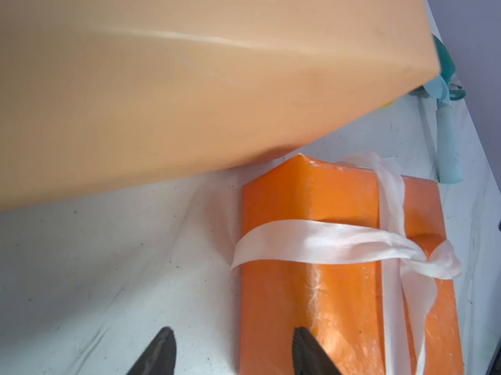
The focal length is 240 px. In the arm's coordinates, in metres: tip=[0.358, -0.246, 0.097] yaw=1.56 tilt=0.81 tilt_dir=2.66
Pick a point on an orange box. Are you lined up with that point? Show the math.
Orange box: pixel (314, 190)
Spot straight below the gripper: (189, 310)
Error right in the image ≈ 0.044 m
Error up in the image ≈ 0.065 m
Image right, in the arm's axes = (cos(yaw), sin(yaw)) = (cos(1.56), sin(1.56)) = (0.011, 1.000)
Image up, in the arm's axes = (-sin(yaw), cos(yaw)) = (-1.000, 0.011)
Move = error right * image right + error up * image up = 0.044 * (0.011, 1.000) + 0.065 * (-1.000, 0.011) = (-0.065, 0.045) m
New position = tip + move = (0.358, -0.246) + (-0.065, 0.045) = (0.293, -0.201) m
Length of the move = sqrt((-0.065)^2 + 0.045^2) = 0.079 m
Lined up (within 0.02 m)? 0.079 >= 0.02, so no
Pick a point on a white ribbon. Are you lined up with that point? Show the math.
White ribbon: pixel (293, 240)
Spot straight below the gripper: (189, 310)
Error right in the image ≈ 0.035 m
Error up in the image ≈ 0.040 m
Image right, in the arm's axes = (cos(yaw), sin(yaw)) = (cos(1.56), sin(1.56)) = (0.011, 1.000)
Image up, in the arm's axes = (-sin(yaw), cos(yaw)) = (-1.000, 0.011)
Move = error right * image right + error up * image up = 0.035 * (0.011, 1.000) + 0.040 * (-1.000, 0.011) = (-0.040, 0.035) m
New position = tip + move = (0.358, -0.246) + (-0.040, 0.035) = (0.318, -0.211) m
Length of the move = sqrt((-0.040)^2 + 0.035^2) = 0.053 m
Lined up (within 0.02 m)? 0.053 >= 0.02, so no
